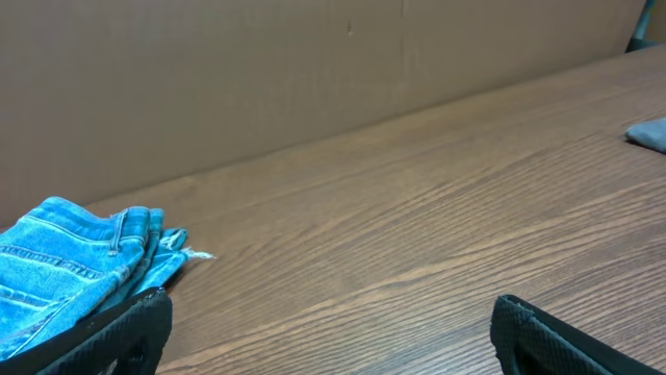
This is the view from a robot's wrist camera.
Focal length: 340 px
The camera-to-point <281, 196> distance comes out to 48.6 cm.
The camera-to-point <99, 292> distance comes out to 28.3 cm.
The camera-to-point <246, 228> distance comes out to 43.1 cm.
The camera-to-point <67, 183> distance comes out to 54.6 cm.
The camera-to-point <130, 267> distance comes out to 31.6 cm.
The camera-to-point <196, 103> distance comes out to 54.1 cm.
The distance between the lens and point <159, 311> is 9.0 cm.
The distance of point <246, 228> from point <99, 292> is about 17.5 cm.
